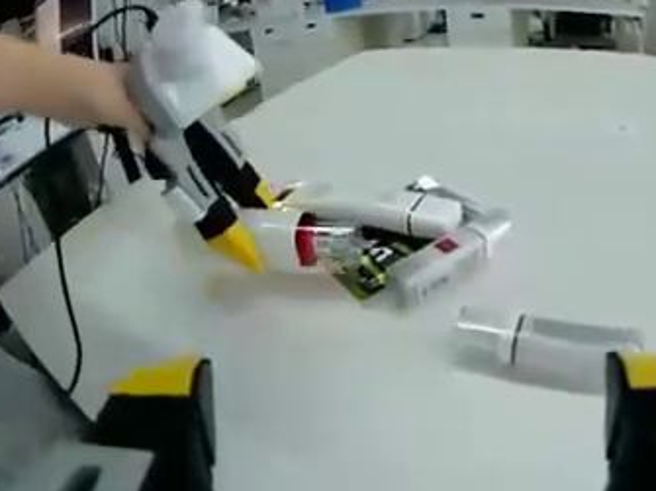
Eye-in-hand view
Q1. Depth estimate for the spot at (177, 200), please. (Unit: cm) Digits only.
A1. 28.1

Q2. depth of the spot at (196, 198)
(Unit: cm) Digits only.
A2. 28.5

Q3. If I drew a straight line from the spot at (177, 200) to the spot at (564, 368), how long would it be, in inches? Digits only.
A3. 11.1

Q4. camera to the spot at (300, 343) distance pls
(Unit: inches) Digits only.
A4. 11.9

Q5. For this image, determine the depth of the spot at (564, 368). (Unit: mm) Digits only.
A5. 218

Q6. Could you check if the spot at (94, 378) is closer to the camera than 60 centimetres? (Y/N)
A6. Y.

